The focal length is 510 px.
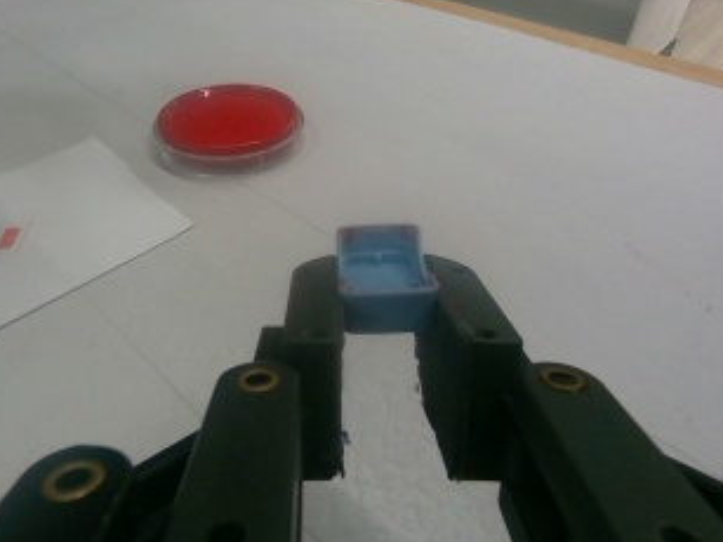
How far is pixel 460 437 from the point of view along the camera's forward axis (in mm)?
78

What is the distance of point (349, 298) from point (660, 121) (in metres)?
0.307

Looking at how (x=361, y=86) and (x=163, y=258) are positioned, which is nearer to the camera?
(x=163, y=258)

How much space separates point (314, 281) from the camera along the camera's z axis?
9.3cm

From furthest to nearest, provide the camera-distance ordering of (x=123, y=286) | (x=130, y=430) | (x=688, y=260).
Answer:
1. (x=688, y=260)
2. (x=123, y=286)
3. (x=130, y=430)

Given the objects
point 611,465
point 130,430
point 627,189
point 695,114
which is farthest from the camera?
point 695,114

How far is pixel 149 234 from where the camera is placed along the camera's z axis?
22.0 cm

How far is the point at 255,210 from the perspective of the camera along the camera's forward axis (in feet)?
0.776

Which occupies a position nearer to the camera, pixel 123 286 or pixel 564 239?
pixel 123 286

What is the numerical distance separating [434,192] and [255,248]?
93 millimetres

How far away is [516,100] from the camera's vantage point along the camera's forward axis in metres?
0.333

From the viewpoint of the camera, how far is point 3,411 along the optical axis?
0.507 ft

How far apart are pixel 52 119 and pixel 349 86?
0.184 m

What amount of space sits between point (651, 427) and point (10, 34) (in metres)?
0.487

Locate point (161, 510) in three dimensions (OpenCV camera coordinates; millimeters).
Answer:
(-25, 29, 62)

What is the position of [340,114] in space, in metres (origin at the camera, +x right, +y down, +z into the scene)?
(-0.013, -0.095, 0.311)

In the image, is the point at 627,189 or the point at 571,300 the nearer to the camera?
the point at 571,300

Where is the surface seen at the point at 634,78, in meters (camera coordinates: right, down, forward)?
(0.188, -0.133, 0.362)

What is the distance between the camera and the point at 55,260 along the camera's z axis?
8.08 inches

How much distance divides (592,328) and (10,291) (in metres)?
0.222

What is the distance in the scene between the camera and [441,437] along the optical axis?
0.276 feet

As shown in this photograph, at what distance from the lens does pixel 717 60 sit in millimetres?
2128

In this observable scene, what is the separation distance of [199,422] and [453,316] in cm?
10.7
